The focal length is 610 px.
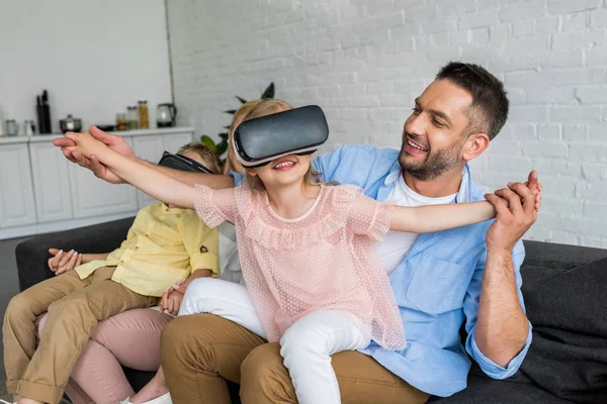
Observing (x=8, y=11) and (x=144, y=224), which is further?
(x=8, y=11)

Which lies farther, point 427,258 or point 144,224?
point 144,224

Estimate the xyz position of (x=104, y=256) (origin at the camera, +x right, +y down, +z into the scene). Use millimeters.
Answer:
(-762, 208, 2348)

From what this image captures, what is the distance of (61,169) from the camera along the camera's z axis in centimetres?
545

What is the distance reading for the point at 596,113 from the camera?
286 cm

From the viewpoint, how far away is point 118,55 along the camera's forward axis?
623 cm

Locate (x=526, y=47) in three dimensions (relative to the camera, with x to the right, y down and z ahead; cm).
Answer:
(113, -78, 311)

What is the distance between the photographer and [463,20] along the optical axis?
11.1 ft

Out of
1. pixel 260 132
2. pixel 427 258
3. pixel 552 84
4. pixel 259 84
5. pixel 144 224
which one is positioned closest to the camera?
pixel 260 132

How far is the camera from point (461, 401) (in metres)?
1.52

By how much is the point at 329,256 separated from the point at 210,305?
35cm

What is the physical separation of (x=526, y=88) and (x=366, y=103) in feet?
3.97

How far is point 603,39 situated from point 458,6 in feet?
2.88

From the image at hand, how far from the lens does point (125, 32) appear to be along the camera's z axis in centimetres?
624

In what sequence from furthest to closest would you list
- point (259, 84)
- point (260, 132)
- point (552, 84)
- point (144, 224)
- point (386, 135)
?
point (259, 84)
point (386, 135)
point (552, 84)
point (144, 224)
point (260, 132)

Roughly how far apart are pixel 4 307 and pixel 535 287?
2.95m

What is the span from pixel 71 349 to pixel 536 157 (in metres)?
2.42

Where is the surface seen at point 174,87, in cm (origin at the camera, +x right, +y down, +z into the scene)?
(-139, -124, 659)

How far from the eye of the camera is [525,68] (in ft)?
10.3

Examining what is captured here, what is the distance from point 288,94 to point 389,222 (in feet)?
11.4

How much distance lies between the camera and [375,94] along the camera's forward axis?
4.04 m

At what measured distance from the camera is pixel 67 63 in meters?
5.90

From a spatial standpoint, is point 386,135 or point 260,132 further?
point 386,135
